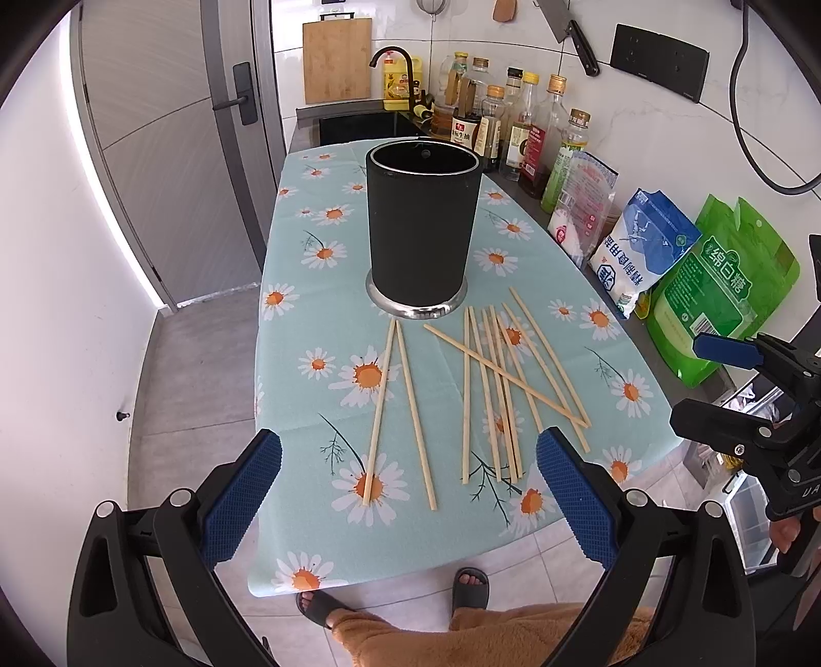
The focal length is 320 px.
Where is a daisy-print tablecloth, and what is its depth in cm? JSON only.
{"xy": [318, 370], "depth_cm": 30.1}
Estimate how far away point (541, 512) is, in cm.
22.2
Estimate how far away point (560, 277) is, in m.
0.40
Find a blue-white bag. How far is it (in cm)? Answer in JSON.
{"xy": [641, 246], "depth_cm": 32.0}
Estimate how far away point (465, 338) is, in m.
0.33
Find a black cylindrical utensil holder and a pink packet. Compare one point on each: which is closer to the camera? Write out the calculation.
Black cylindrical utensil holder: pixel (423, 231), depth ≈ 26.4 cm
Pink packet: pixel (585, 204), depth ≈ 36.5 cm
Depths: 26.4 < 36.5
Closer: black cylindrical utensil holder
